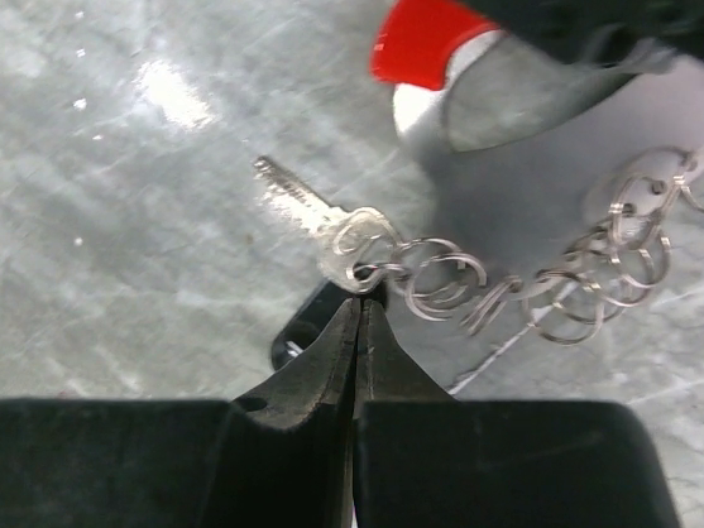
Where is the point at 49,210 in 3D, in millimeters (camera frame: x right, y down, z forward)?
(-100, -18, 169)

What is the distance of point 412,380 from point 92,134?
0.133 meters

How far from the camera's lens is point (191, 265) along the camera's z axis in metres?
0.166

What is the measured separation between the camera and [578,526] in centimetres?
2.9

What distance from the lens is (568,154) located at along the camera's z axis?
0.459 ft

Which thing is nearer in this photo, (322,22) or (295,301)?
(322,22)

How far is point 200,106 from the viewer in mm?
153

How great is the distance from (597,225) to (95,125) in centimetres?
15.8

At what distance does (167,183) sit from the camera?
0.160 meters

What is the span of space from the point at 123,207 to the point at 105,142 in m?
0.021

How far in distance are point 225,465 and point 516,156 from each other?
129mm

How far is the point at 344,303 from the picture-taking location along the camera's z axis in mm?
145

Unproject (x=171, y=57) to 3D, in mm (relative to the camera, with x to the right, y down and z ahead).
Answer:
(-54, -62, 150)

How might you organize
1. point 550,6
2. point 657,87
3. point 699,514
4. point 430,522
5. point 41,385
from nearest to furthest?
point 430,522 → point 550,6 → point 657,87 → point 699,514 → point 41,385

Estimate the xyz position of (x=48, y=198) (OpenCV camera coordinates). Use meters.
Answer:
(-0.100, -0.022, 0.168)

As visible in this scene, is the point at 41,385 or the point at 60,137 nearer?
the point at 60,137

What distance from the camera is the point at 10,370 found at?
18.6 centimetres

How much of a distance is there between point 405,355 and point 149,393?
0.384ft

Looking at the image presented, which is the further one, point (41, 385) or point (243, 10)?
point (41, 385)

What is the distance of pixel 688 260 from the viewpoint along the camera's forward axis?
5.59 inches

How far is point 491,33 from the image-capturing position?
0.135 metres

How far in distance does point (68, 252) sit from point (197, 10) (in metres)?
0.090

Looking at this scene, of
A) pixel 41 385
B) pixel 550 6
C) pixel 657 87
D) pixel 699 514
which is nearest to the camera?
pixel 550 6
